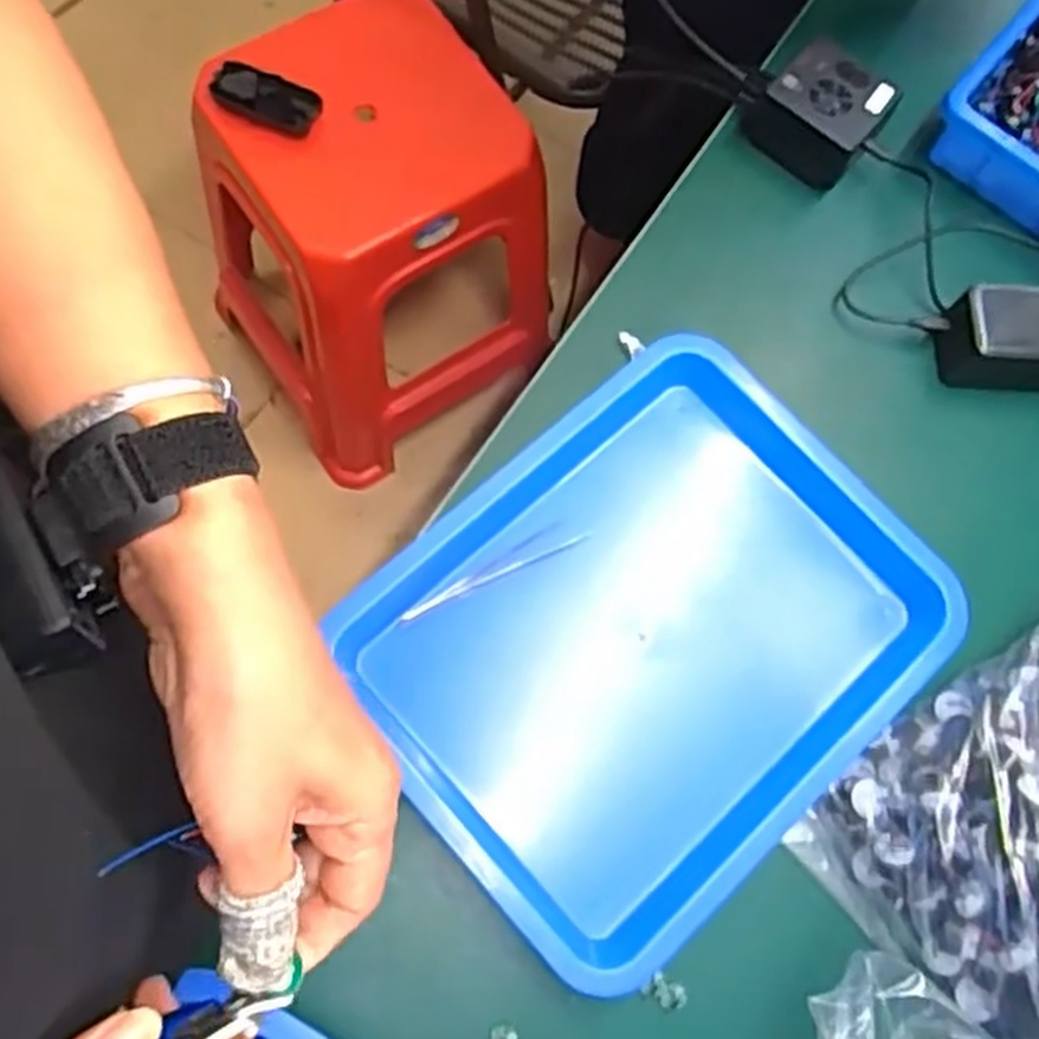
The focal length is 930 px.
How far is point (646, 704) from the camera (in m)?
0.534
